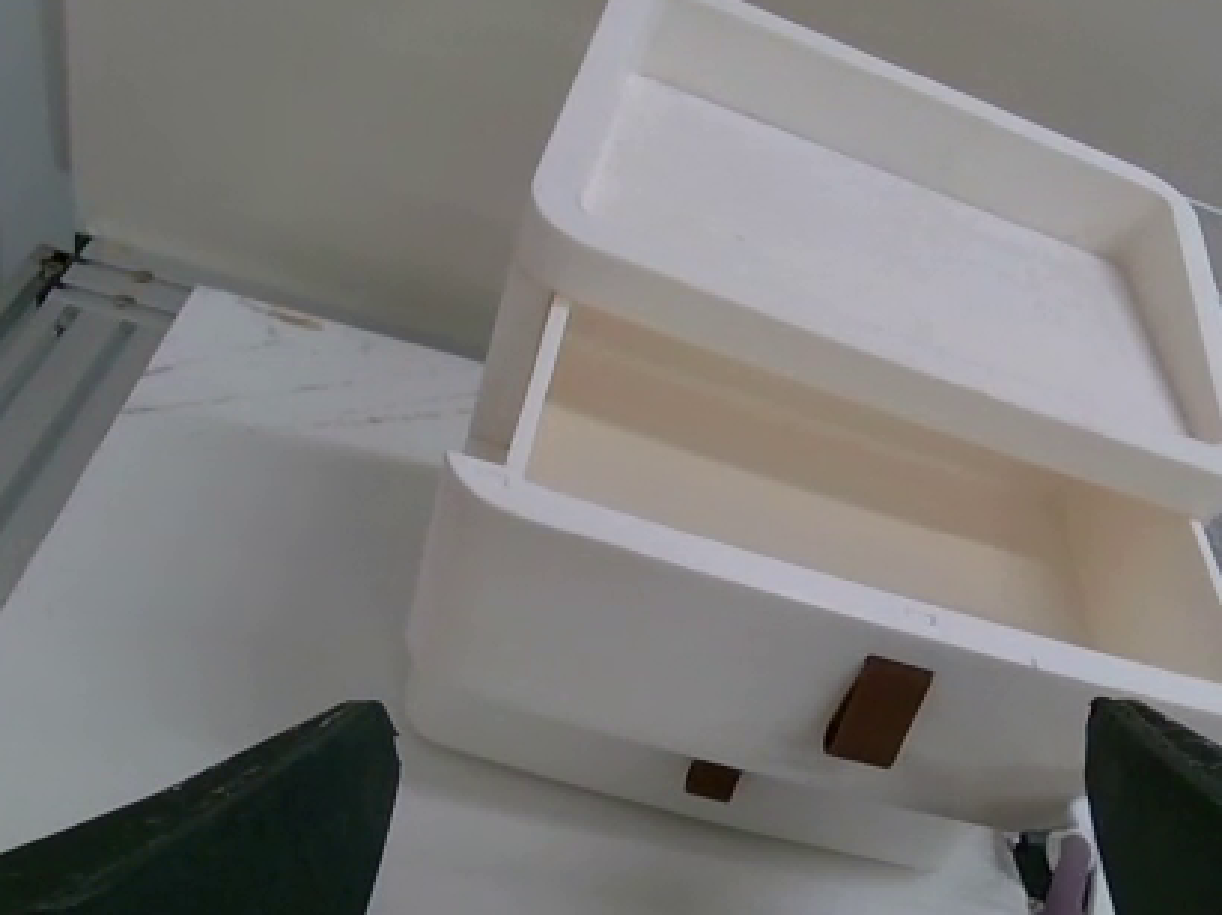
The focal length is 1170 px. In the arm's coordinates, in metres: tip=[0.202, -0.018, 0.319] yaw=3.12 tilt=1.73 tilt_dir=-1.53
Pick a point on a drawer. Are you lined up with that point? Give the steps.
Drawer: at (687, 558)
Going straight down, the gripper lands: below the image
Gap right in the image: about 0.013 m
Gap up in the image: about 0.135 m
Image right, in the arm's axes = (cos(yaw), sin(yaw)) = (cos(3.12), sin(3.12)) = (-1.000, 0.022)
Image up, in the arm's axes = (-sin(yaw), cos(yaw)) = (-0.022, -1.000)
Move = gap right * image right + gap up * image up = 0.013 * (-1.000, 0.022) + 0.135 * (-0.022, -1.000) = (-0.016, -0.135) m
New position = tip + move = (0.202, -0.018) + (-0.016, -0.135) = (0.186, -0.153) m
Length of the move = sqrt((-0.016)^2 + (-0.135)^2) = 0.136 m
Lined up (within 0.02 m)? 0.136 >= 0.02, so no
